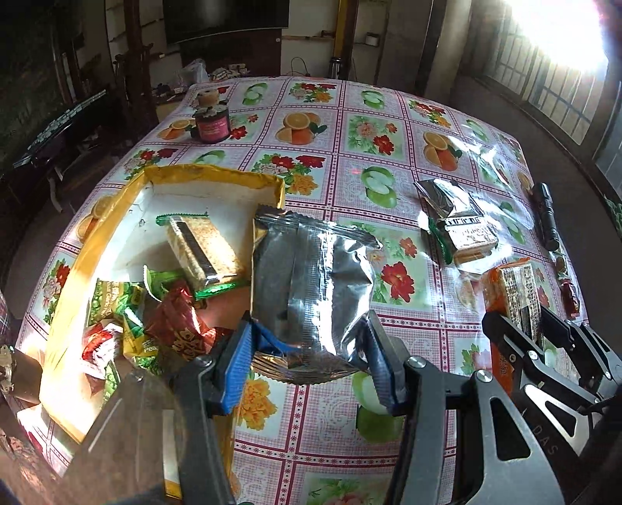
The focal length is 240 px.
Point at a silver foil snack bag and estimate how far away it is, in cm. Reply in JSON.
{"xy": [311, 290], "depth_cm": 10.2}
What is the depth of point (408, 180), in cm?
30.7
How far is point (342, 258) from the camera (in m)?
0.111
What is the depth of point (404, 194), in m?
0.286
